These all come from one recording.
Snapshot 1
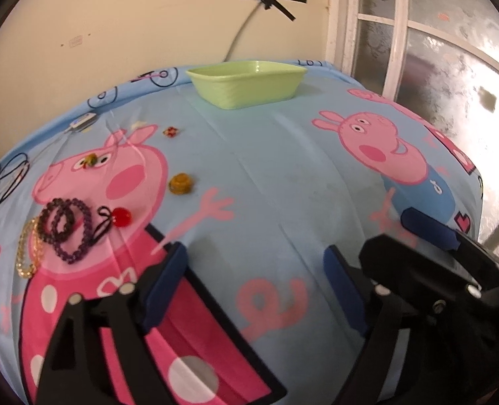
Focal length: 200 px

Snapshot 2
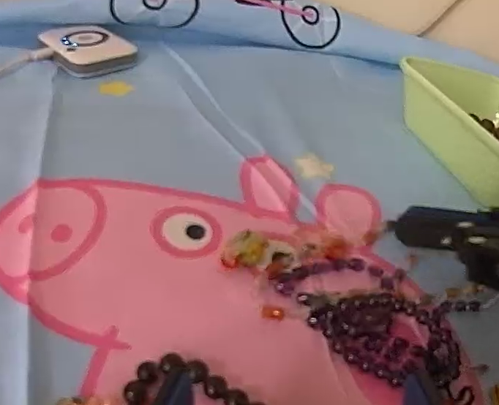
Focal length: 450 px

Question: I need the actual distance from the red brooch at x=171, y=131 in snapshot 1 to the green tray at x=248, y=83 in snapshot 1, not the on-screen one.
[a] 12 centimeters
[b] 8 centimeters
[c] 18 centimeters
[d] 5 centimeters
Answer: a

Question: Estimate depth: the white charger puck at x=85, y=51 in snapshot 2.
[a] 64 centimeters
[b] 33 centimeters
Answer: b

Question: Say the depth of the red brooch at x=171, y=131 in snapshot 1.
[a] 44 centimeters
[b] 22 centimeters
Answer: b

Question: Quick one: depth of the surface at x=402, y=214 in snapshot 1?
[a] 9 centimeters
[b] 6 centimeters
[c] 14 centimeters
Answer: c

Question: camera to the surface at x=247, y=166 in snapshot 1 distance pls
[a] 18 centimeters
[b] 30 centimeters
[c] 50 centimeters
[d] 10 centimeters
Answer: a

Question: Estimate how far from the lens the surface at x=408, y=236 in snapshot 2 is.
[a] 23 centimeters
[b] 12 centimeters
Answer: a

